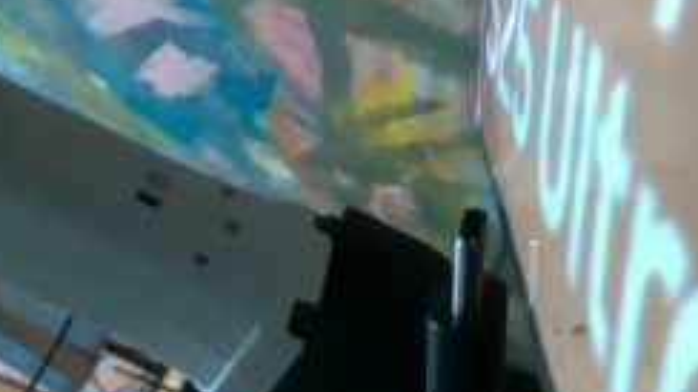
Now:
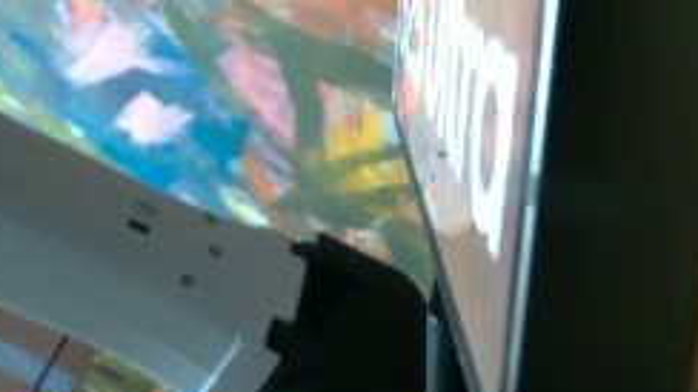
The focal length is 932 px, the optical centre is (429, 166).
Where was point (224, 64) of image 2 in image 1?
[249, 15]
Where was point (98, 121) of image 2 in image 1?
[122, 73]
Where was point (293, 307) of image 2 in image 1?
[318, 288]
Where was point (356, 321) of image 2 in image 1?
[383, 302]
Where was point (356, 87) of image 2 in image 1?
[385, 39]
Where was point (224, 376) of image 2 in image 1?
[242, 364]
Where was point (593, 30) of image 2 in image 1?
moved
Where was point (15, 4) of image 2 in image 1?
out of view
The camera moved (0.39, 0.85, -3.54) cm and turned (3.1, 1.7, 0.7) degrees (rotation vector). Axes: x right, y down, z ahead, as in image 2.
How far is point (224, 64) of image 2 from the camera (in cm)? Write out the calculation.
Same point in image 1: (249, 15)
Lens distortion: small
Without the rotation = (249, 15) rotated by (-3.1, -1.7, -0.7) degrees = (220, 68)
Parallax in x = 220 − 224 = -4 px, too small to triangulate
Depth ≈ 120.0 cm
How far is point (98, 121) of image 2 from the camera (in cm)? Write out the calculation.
Same point in image 1: (122, 73)
Lens distortion: small
Without the rotation = (122, 73) rotated by (-3.1, -1.7, -0.7) degrees = (91, 127)
Parallax in x = 91 − 98 = -7 px, too small to triangulate
Depth ≈ 136.1 cm
